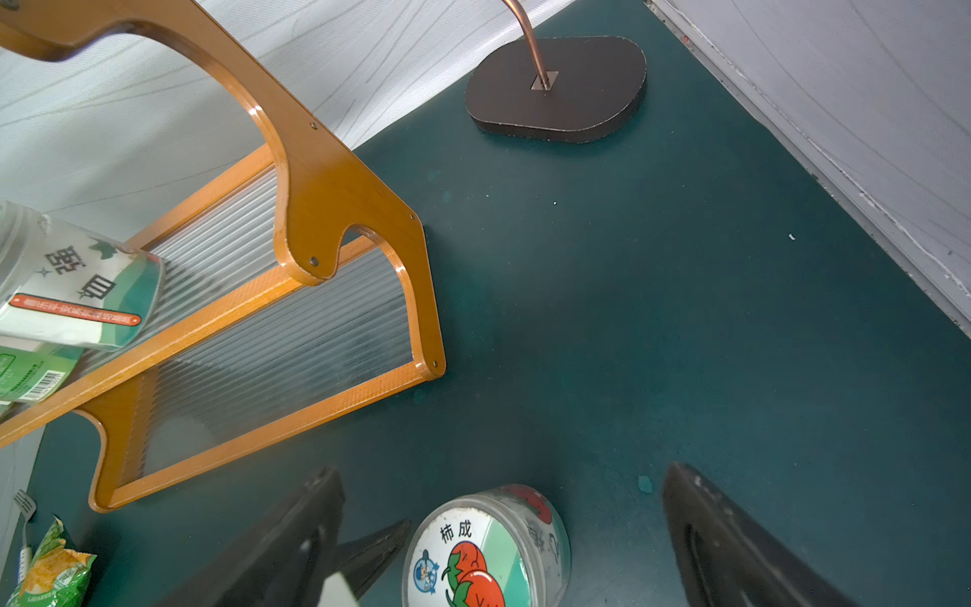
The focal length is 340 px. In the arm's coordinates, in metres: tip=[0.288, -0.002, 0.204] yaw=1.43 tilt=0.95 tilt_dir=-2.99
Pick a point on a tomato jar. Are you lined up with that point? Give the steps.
Tomato jar: at (487, 553)
Going straight down, the gripper lands at: (594, 473)
Error right in the image: about -0.052 m
Error up in the image: about -0.038 m
Image right, in the arm's axes = (cos(yaw), sin(yaw)) = (cos(1.43), sin(1.43)) = (0.140, 0.990)
Image up, in the arm's axes = (-sin(yaw), cos(yaw)) = (-0.990, 0.140)
Move = error right * image right + error up * image up = -0.052 * (0.140, 0.990) + (-0.038) * (-0.990, 0.140) = (0.030, -0.057) m
Target = tip + move = (0.288, -0.002) + (0.030, -0.057) = (0.318, -0.059) m
Distance to move = sqrt(0.030^2 + (-0.057)^2) = 0.064 m
Lined up (within 0.02 m)? 0.064 >= 0.02, so no
